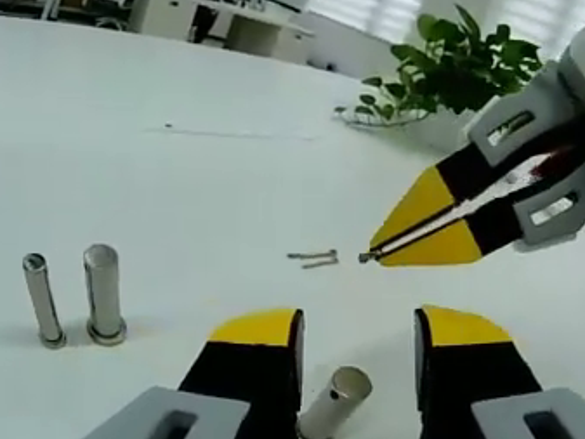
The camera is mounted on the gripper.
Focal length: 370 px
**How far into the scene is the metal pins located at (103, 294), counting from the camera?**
17.8 centimeters

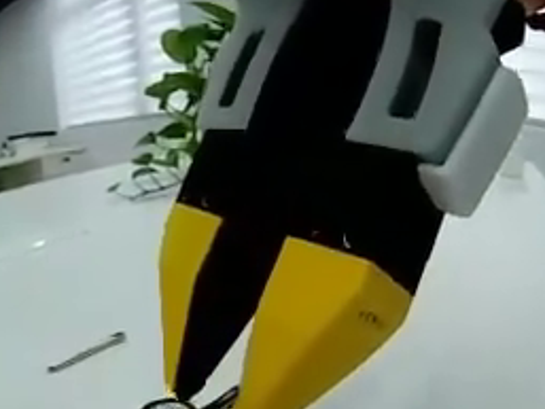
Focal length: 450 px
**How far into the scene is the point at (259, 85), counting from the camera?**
11.1 centimeters

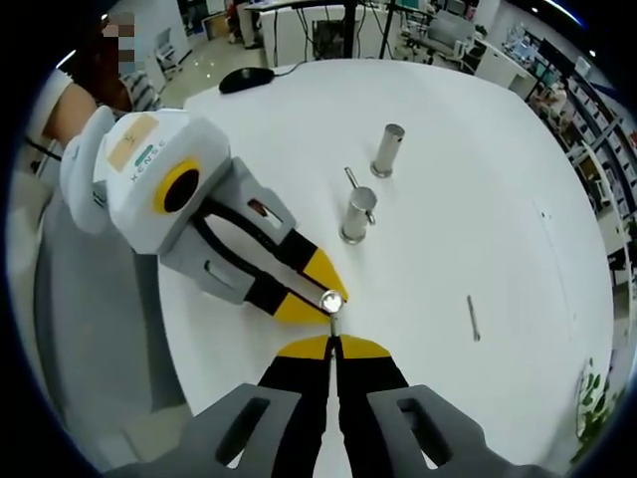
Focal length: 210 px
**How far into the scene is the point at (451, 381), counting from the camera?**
15.5 centimeters

